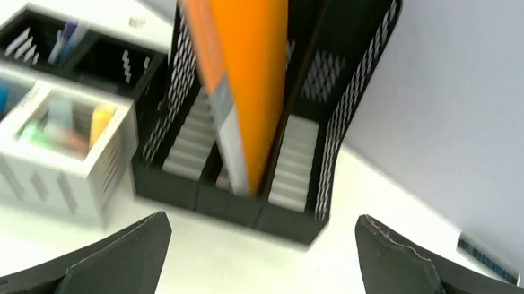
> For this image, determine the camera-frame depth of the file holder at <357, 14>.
48.8 cm.
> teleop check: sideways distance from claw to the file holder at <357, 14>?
11.7 cm right.
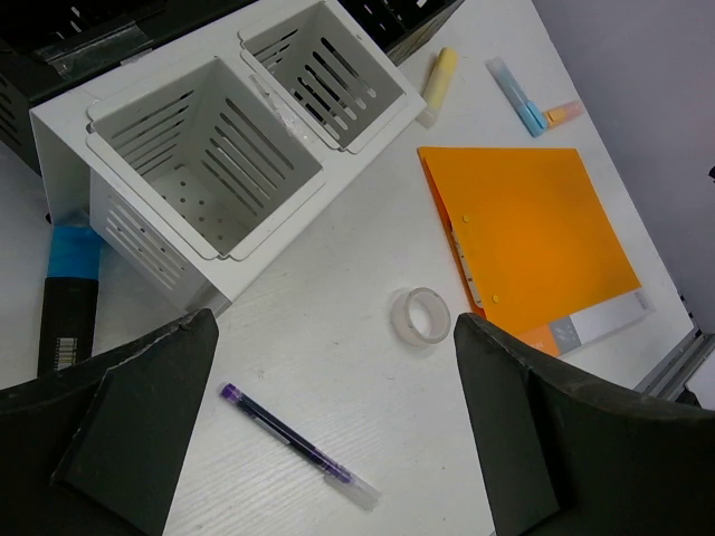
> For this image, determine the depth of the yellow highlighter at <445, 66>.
50.0 cm.
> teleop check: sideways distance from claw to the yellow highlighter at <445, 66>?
11.2 cm right.
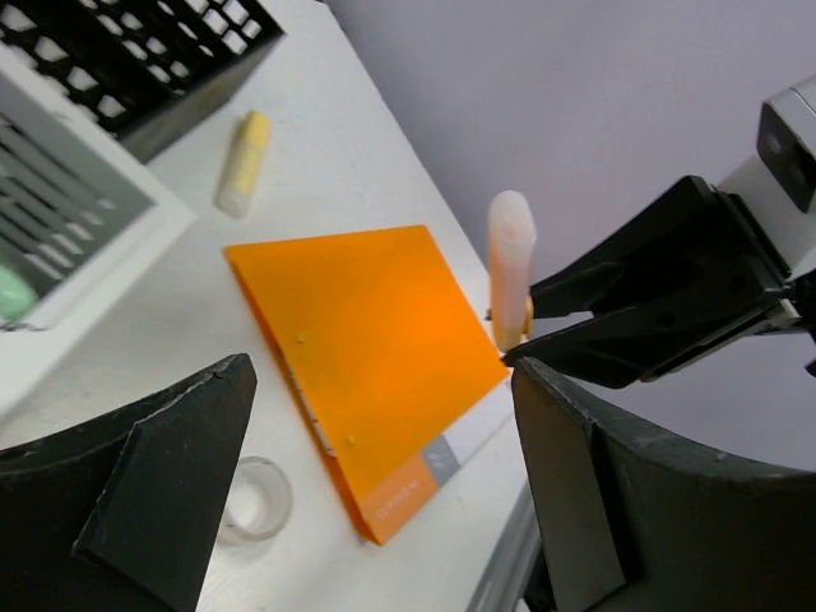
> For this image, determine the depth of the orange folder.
46.1 cm.
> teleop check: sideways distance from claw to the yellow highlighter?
12.5 cm left.
